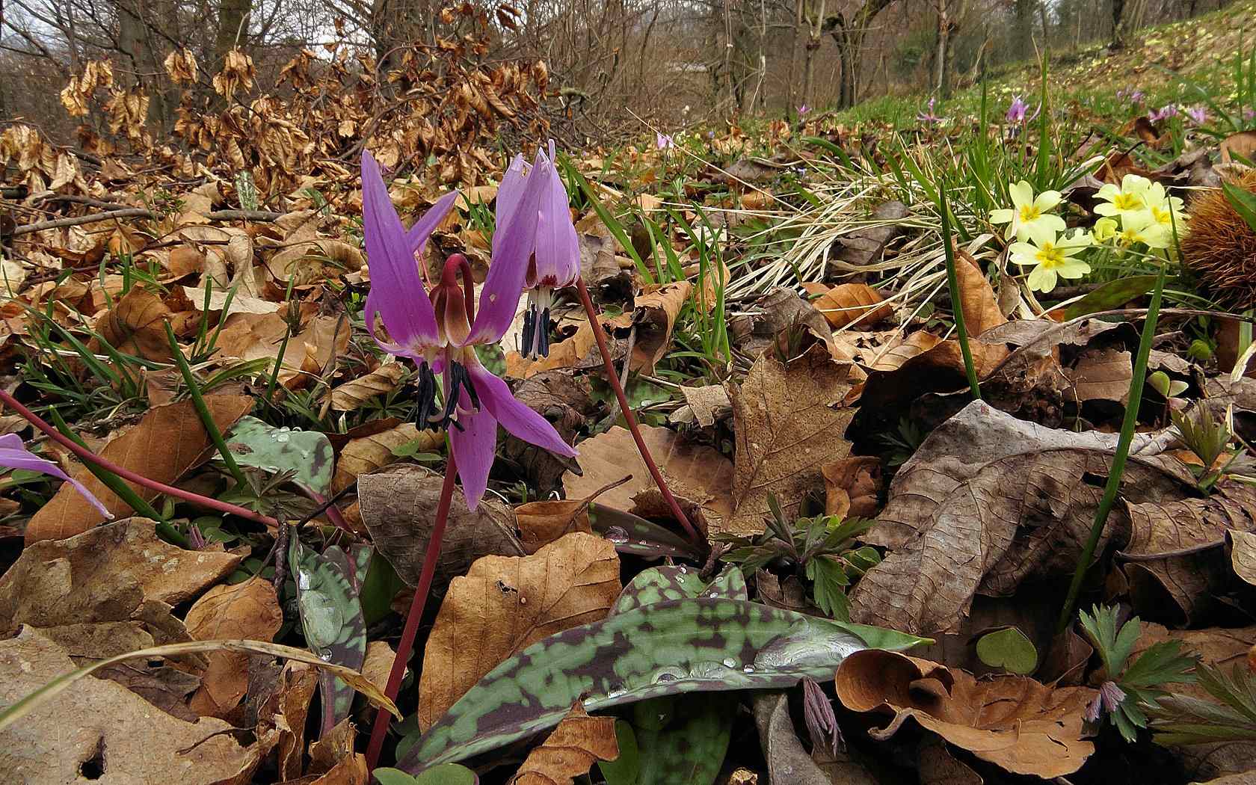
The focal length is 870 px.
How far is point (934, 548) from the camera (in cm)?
17.7
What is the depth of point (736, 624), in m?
0.163
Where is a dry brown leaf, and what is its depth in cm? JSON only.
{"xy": [993, 513], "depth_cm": 18.2}
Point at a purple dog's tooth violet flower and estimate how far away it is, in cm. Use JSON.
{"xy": [454, 321], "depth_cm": 14.2}
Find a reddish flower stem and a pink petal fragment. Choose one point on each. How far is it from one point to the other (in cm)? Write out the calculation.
Reddish flower stem: at (412, 614), depth ≈ 14.2 cm
Pink petal fragment: at (516, 413), depth ≈ 14.9 cm
Offset across the image ≈ 3.6 cm
Depth offset = 14.9 − 14.2 = 0.7 cm
Total distance = √(offset across the image² + depth offset²) = √(3.6² + 0.7²) = 3.7 cm
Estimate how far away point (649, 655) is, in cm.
16.0
